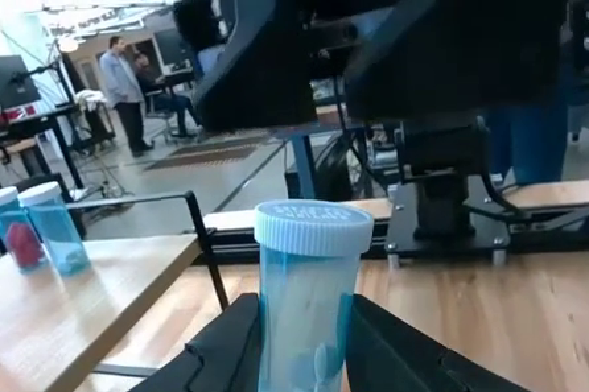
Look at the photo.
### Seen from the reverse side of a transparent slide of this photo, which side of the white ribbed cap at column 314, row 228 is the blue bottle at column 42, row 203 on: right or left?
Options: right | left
right

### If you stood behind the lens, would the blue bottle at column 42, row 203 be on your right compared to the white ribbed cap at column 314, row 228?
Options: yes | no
no

